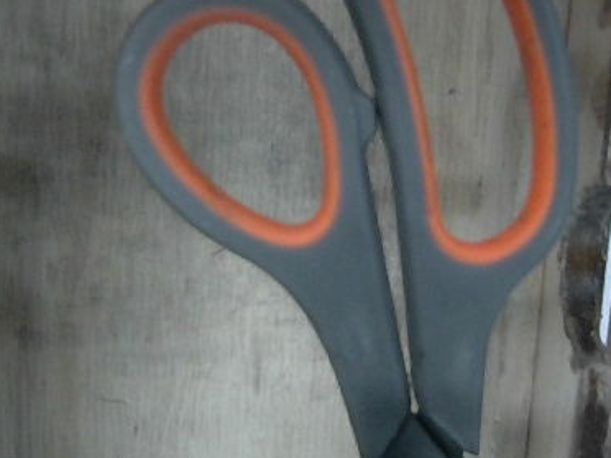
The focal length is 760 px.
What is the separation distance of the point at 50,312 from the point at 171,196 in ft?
0.363

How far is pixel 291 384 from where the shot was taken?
23.7 centimetres

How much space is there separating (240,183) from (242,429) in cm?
7.7

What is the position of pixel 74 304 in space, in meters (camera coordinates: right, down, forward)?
(-0.068, 0.022, 0.232)

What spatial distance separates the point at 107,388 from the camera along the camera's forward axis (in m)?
0.236

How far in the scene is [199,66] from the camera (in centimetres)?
21.9

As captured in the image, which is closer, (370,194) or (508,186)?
(370,194)

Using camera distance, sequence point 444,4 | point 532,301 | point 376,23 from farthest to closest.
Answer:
point 444,4
point 532,301
point 376,23

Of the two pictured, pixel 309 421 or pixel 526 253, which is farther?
pixel 309 421

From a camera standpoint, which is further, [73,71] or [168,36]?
[73,71]

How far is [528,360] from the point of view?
197mm

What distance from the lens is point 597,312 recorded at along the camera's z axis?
0.597 ft

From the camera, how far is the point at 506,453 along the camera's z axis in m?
0.203

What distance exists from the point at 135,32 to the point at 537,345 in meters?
0.124

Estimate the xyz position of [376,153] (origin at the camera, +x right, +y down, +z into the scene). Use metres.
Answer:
(0.019, -0.020, 0.201)

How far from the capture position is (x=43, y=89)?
0.221m

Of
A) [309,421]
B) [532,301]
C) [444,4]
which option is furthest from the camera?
[309,421]

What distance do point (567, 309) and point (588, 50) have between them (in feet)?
0.203

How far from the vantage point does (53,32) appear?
21.8cm

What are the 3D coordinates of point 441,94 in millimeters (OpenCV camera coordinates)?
(40, -39, 221)

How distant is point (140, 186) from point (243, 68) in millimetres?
46

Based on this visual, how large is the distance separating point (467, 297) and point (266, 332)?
0.348 feet

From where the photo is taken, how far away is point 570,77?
0.462 feet
